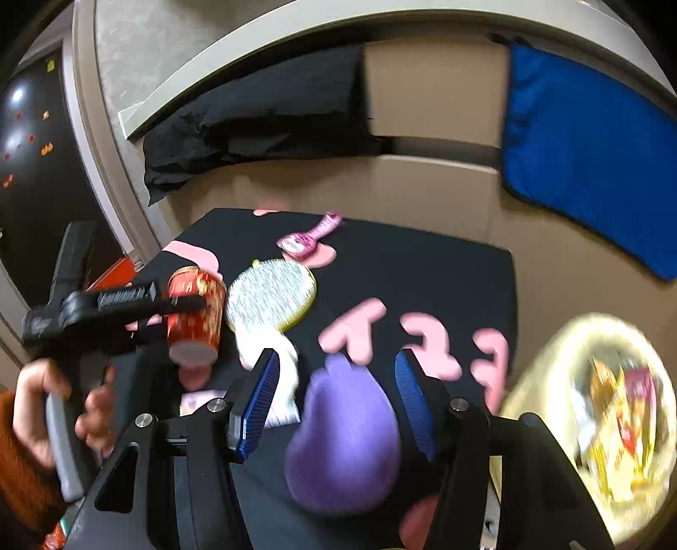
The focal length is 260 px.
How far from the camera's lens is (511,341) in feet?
0.633

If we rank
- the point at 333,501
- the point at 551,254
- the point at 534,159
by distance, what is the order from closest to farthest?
the point at 333,501, the point at 534,159, the point at 551,254

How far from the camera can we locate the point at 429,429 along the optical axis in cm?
6.9

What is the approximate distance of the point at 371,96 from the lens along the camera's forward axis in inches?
9.65

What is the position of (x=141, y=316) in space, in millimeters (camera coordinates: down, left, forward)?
(22, 146, 154)

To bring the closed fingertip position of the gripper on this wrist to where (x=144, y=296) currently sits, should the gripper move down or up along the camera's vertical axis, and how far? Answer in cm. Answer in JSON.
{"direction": "up", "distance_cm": 3.0}

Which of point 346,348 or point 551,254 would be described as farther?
point 551,254

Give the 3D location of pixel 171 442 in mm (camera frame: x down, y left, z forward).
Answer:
(50, 54, 60)

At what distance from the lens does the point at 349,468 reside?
0.405ft

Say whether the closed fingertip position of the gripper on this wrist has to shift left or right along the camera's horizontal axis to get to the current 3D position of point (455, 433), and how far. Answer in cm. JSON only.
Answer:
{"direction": "right", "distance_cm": 3.4}

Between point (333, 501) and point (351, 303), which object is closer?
point (333, 501)

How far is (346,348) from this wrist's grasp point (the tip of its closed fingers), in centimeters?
9.1

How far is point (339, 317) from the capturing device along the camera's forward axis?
0.804 feet

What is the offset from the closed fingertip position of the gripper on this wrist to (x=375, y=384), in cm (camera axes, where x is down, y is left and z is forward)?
(2.7, -2.4, 3.2)

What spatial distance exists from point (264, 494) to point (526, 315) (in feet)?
1.309

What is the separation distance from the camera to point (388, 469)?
0.120 meters

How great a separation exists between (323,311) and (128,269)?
198.0 centimetres

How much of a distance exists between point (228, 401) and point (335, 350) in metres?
0.148

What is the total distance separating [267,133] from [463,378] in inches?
14.56

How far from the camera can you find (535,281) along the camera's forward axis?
0.281 m

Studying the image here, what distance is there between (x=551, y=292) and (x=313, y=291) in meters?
0.324

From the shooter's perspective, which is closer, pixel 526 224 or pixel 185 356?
pixel 185 356

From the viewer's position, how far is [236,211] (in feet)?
1.589

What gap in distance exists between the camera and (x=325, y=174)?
13.93 inches

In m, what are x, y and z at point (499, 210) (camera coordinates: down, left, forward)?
(-0.092, -0.194, 0.258)

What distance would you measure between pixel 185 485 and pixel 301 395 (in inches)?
5.34

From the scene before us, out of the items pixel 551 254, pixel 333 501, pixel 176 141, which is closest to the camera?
pixel 333 501
